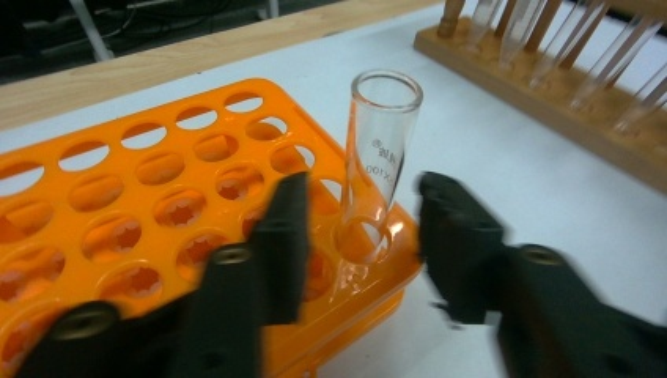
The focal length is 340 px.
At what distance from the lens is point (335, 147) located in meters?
0.140

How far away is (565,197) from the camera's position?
0.194 m

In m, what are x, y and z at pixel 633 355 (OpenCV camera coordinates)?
(0.041, 0.023, 0.046)

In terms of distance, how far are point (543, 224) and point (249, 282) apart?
0.570 ft

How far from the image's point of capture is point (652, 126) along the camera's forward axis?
0.714 ft

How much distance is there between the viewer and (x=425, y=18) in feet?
1.132

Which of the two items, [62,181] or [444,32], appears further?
[444,32]

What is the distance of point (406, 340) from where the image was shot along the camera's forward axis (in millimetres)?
139

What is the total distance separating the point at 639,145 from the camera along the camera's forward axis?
205 mm

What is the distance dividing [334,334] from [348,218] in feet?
0.114

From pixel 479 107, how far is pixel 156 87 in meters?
0.234

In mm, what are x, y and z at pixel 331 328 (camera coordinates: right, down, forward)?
(-1, 40, 98)

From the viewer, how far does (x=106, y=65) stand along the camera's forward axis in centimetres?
29.7

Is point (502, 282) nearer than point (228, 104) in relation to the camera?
Yes

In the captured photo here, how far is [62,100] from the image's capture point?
26.3cm

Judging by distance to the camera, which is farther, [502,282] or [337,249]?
[337,249]

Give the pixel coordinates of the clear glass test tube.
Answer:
(376, 161)

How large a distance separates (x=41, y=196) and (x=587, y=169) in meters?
0.276
